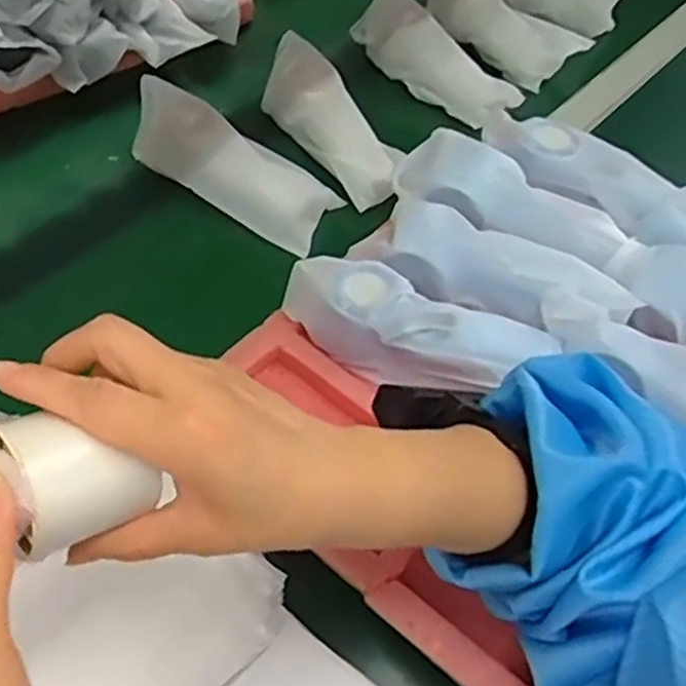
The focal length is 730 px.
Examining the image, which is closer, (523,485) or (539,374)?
(523,485)

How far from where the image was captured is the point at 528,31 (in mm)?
791

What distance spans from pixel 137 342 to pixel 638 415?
0.245m

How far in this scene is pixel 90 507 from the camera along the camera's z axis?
27.4 cm

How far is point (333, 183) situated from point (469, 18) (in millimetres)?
282

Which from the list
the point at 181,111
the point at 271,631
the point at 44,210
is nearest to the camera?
the point at 271,631

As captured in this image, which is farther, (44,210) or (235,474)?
(44,210)

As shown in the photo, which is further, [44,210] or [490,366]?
[44,210]

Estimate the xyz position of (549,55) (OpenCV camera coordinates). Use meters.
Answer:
(0.215, -0.306, 0.788)

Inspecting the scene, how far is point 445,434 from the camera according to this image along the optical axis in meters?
0.375

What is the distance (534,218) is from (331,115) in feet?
0.709

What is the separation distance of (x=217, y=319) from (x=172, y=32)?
0.298 meters

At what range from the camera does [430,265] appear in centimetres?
52.8

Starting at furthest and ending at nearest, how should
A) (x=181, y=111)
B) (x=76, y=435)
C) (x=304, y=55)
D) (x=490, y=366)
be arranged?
(x=304, y=55) > (x=181, y=111) > (x=490, y=366) > (x=76, y=435)

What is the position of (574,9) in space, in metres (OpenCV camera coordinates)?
(0.267, -0.392, 0.871)

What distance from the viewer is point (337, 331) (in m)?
0.502

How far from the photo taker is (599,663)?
367 millimetres

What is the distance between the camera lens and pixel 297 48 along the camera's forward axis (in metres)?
0.687

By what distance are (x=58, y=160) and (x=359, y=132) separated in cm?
32.2

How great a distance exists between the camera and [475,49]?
816 millimetres

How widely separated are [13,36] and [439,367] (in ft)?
1.623

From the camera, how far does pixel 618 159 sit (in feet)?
2.059

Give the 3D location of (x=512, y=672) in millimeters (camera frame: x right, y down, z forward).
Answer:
(85, 168, 410)
